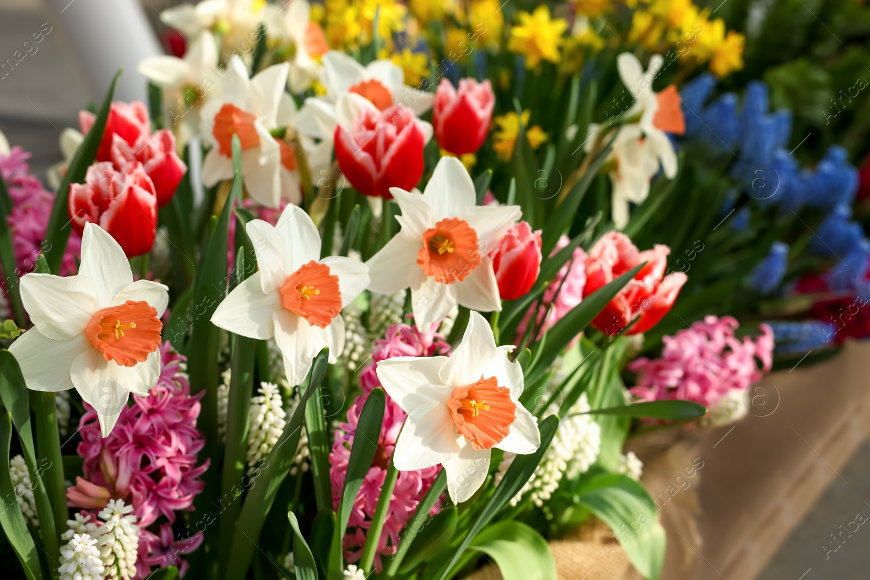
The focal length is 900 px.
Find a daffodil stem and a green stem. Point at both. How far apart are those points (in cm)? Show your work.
Daffodil stem: pixel (378, 518), depth ≈ 39.9 cm
Green stem: pixel (51, 456), depth ≈ 38.9 cm
Gap in the image plane ≈ 14.4 cm
Depth gap = 39.9 − 38.9 = 1.0 cm
Distance = √(gap in the image plane² + depth gap²) = √(14.4² + 1.0²) = 14.4 cm
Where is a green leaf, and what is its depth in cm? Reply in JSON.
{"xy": [75, 178], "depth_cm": 47.3}
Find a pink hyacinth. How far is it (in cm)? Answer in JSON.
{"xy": [385, 446], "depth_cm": 41.5}
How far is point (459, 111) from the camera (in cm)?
50.4
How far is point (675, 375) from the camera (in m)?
0.573
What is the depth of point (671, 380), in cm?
57.4
